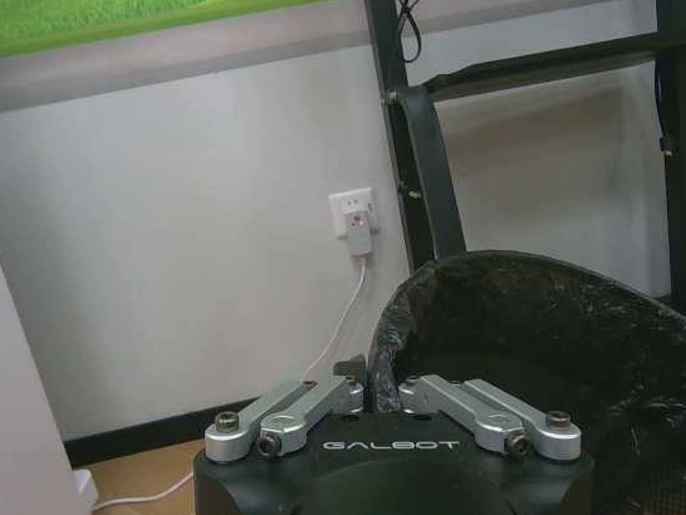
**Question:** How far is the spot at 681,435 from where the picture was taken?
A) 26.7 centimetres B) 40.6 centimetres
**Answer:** A)

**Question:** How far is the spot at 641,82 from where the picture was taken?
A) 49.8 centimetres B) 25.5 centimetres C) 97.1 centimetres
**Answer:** C)

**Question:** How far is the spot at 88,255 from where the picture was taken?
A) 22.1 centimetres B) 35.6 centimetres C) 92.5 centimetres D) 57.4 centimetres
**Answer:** C)

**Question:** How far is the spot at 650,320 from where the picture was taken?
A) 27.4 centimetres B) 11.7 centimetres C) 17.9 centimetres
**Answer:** A)

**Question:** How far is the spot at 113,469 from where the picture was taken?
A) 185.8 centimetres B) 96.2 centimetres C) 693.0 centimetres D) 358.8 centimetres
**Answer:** B)

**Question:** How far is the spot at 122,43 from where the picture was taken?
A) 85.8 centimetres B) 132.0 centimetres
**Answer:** A)

